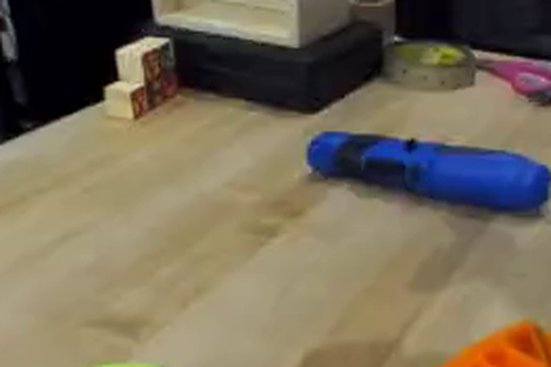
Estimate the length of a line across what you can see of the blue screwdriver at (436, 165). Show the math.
True size ~ 4.5 cm
Endpoints: (432, 198), (440, 142)
Size in pixels = sqrt((440 - 432)**2 + (198 - 142)**2) = 57 px
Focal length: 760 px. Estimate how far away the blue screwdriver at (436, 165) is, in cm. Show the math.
Depth = focal length * true size / size in pixels = 760 * 4.5 / 57 = 60.0 cm
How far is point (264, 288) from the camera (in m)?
0.515
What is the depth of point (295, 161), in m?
0.690
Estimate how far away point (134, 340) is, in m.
0.465
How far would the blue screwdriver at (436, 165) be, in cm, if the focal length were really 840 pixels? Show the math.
Depth = focal length * true size / size in pixels = 840 * 4.5 / 57 = 66.3 cm
